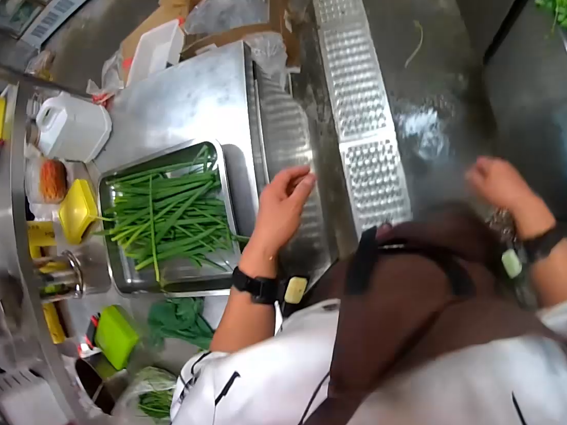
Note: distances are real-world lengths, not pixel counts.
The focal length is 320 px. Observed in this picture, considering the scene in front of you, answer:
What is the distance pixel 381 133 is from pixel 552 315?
114.0 centimetres

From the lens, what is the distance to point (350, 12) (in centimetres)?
130.1

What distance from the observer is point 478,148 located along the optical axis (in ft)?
3.90

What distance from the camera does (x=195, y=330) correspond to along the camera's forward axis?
25.86 inches

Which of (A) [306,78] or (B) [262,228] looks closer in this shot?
(B) [262,228]

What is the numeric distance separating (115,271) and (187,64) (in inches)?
20.61

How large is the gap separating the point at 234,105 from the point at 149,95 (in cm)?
25.9

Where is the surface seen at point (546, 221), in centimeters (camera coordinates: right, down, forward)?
(34.9, 2.6, 31.9)

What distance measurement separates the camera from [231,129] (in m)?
0.60

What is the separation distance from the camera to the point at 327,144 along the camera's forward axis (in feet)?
4.41

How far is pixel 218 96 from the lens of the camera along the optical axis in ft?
2.05

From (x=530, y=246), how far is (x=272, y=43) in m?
1.00

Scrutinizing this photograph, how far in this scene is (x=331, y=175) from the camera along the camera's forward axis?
1335mm

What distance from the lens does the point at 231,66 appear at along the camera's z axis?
62.9 centimetres

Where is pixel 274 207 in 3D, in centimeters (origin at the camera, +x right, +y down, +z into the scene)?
(-1.1, -0.6, 41.7)

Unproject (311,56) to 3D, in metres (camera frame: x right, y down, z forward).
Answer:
(0.107, -0.727, 1.360)

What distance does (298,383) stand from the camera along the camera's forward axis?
0.694 feet

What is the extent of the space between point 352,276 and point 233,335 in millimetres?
179

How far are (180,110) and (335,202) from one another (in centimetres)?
83.4
